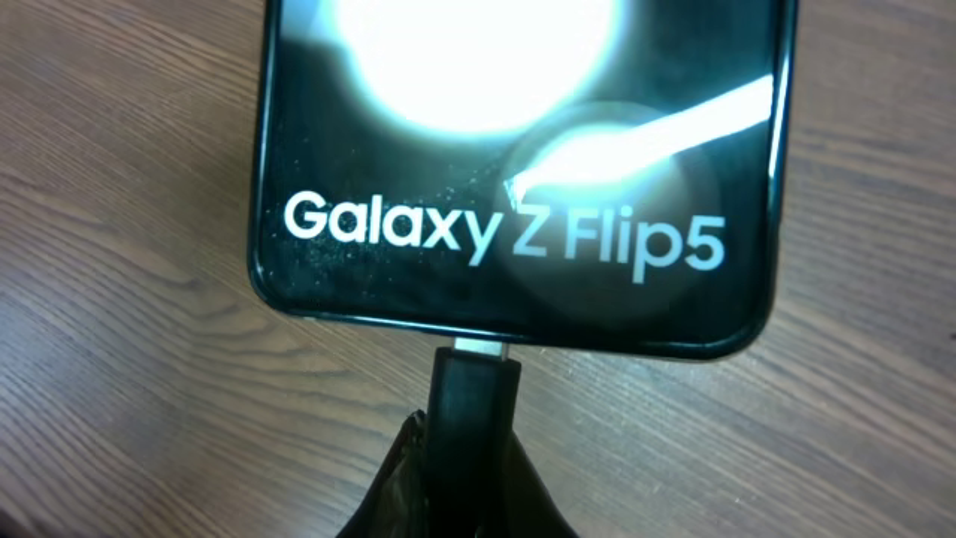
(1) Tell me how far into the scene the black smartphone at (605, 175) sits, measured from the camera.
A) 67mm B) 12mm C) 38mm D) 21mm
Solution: A)
